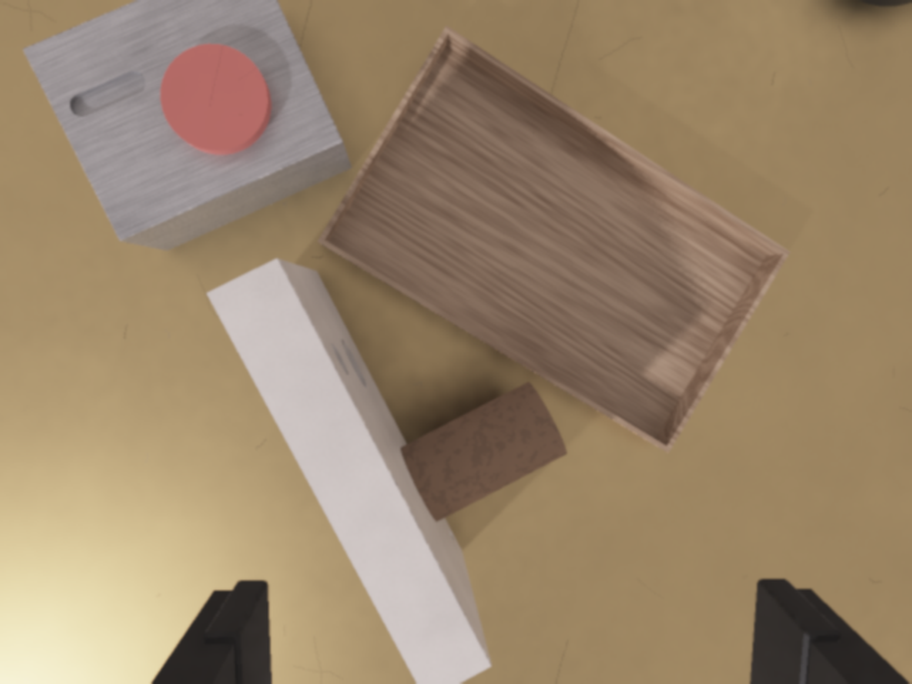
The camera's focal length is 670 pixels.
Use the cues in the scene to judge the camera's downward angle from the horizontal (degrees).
84
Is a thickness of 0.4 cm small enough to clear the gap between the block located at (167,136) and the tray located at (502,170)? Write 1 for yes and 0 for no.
1
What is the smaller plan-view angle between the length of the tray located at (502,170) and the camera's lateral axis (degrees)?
31
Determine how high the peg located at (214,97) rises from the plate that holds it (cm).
0.8
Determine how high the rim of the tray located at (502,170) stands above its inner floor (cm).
1.7
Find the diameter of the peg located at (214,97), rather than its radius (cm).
4.3
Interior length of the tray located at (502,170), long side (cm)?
20.5
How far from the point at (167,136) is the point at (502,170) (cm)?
16.2
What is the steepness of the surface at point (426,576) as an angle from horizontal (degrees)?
0
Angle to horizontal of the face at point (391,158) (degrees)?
1
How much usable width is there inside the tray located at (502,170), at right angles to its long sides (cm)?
11.8
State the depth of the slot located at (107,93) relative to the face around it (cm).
0.4
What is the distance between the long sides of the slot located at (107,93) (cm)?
0.9
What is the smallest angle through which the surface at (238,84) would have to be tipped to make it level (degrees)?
0
